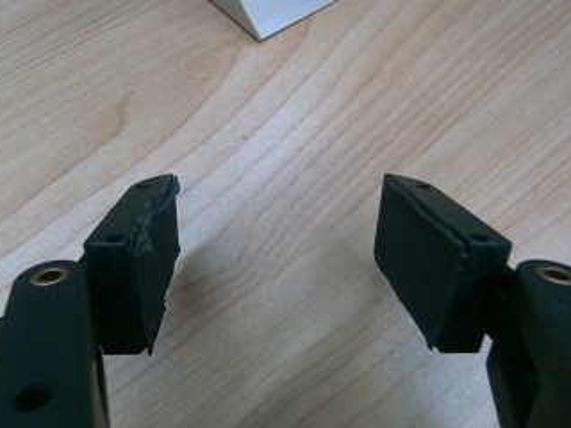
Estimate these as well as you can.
(1) Has point x=361, y=311 got more than 0.05 meters of space between it and the camera?
Solution: Yes
(2) Which is the more distant of point x=520, y=348 and point x=202, y=321? Use a full sentence.
Solution: Given point x=520, y=348 and point x=202, y=321, the farther one from the lens is point x=202, y=321.
(3) For this image, is the camera closer to point x=502, y=384 or not, when compared with point x=18, y=184?
Solution: Yes
(4) How far from the camera would you say point x=206, y=129 is? Use a full sentence.
Solution: Point x=206, y=129 has a depth from the camera of 0.131 meters.
